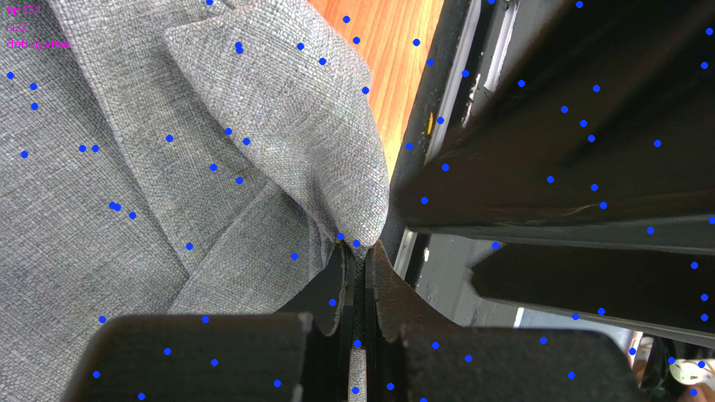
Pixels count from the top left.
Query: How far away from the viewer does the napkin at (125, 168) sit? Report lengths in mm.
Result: Its depth is about 113 mm.
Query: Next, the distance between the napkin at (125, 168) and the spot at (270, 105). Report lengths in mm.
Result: Approximately 50 mm.
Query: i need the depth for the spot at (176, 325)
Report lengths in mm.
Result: Close to 33 mm.
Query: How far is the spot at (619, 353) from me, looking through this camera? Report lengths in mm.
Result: Approximately 32 mm.
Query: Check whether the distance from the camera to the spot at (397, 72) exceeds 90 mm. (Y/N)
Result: Y
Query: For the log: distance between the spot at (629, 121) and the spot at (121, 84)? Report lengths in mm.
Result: Around 127 mm, point to point.
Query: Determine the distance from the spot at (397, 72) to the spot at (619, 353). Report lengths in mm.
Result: Estimated: 161 mm.
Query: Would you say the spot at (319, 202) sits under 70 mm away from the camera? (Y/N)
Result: N
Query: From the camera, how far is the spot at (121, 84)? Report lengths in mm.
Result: Looks like 106 mm.
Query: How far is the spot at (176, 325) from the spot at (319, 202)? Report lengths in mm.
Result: Roughly 100 mm.
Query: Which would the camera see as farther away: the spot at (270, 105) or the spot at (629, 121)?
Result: My answer is the spot at (270, 105).
